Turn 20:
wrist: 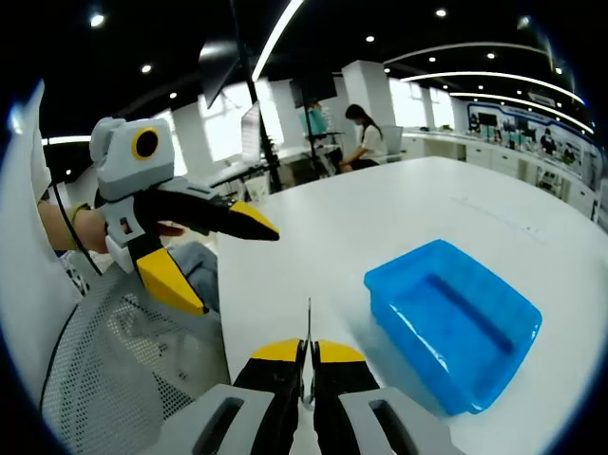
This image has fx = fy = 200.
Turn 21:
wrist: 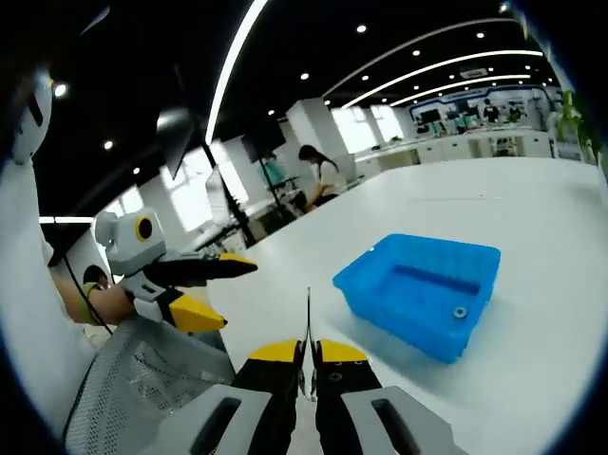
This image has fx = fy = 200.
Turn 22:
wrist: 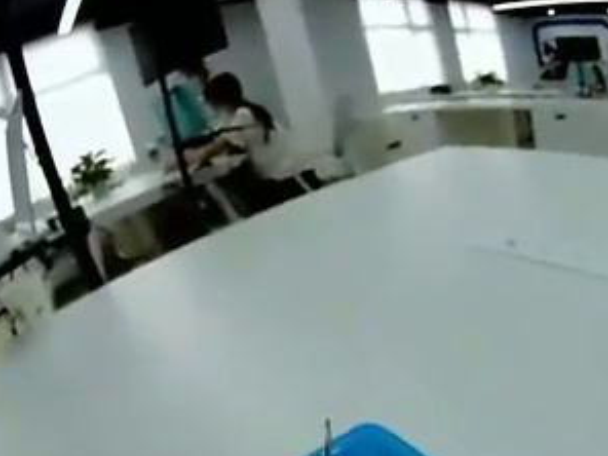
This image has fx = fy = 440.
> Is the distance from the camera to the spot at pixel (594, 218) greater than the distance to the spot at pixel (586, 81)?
No
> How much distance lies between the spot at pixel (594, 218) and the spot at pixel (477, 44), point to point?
About 6.291m, straight-line.
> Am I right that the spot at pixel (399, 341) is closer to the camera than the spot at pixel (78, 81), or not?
Yes
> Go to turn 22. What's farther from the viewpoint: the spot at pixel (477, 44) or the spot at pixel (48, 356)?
Farther: the spot at pixel (477, 44)
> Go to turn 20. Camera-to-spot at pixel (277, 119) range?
The depth is 3.705m.
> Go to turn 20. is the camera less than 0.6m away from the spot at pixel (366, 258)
Yes
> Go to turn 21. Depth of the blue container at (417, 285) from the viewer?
The depth is 0.227m.
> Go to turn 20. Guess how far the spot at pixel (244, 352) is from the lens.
I'd say 0.191m.
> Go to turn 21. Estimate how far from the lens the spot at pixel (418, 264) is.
The depth is 0.242m.
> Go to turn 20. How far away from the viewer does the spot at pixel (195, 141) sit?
I'd say 3.266m.
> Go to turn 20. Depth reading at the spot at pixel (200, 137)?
Around 3.275m.
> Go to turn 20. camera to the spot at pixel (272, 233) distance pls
The spot at pixel (272, 233) sits about 0.167m away.
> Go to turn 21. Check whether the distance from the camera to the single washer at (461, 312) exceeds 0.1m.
Yes
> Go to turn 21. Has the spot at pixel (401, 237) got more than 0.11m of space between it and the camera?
Yes
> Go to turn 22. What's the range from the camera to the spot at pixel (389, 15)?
5.083m.
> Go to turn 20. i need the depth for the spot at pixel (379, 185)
Approximately 0.577m.
